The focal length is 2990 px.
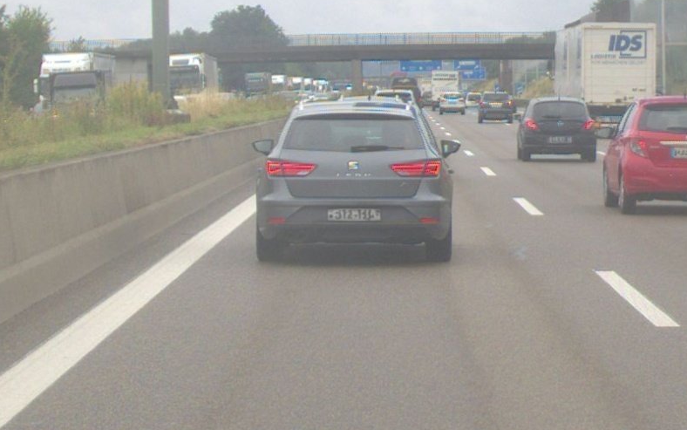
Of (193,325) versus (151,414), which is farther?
(193,325)

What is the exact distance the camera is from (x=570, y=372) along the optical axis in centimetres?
1627

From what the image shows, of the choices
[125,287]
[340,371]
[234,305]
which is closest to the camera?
[340,371]

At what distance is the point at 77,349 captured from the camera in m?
17.5

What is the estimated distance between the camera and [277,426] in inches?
535

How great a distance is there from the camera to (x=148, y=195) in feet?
93.1

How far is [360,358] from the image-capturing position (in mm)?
17171

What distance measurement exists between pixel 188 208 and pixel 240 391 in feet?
56.3

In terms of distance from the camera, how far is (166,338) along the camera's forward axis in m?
18.5

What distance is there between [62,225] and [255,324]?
3.02 m

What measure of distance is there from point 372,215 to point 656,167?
1259 cm

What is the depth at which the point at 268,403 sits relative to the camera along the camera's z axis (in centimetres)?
1457

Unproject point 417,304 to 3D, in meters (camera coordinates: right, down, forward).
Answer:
(0.53, 0.63, 21.26)

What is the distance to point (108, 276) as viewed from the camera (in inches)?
936

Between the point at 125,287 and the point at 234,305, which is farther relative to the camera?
the point at 125,287

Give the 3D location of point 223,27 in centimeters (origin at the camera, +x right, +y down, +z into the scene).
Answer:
(-244, -379, 6095)

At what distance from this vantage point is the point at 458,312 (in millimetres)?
20376

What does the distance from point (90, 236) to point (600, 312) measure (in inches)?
193

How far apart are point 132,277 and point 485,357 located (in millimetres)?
7274

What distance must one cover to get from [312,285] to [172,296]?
68.7 inches

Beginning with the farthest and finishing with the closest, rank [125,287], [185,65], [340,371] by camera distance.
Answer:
[185,65] → [125,287] → [340,371]

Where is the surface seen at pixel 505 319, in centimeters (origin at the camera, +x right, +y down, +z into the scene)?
(108, 69, 1993)

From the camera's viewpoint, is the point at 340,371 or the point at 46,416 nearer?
the point at 46,416
